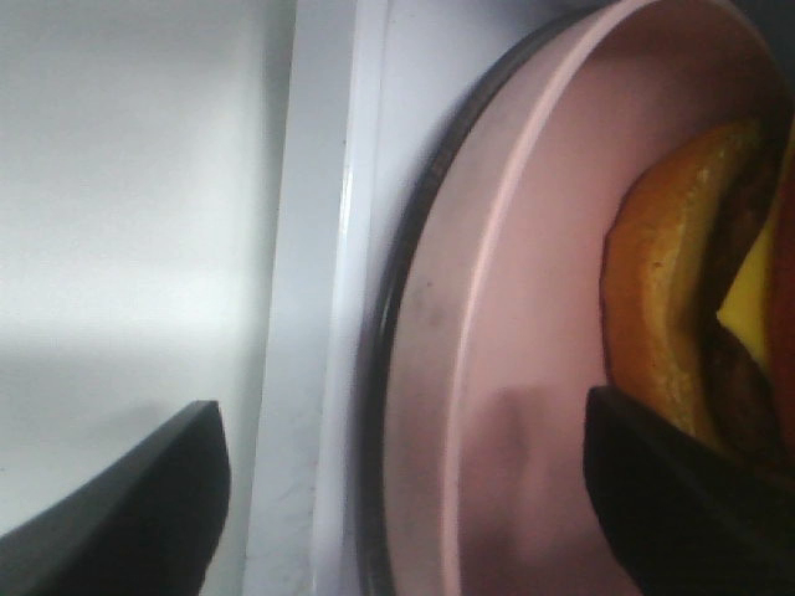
Measured only along the gripper's pointing direction, how far away from the fingertips is the pink plate @ (497, 373) (centimeters)? Roughly is fine. Number only.
4
which way to nudge the arm for the pink plate @ (497, 373), left or right
right
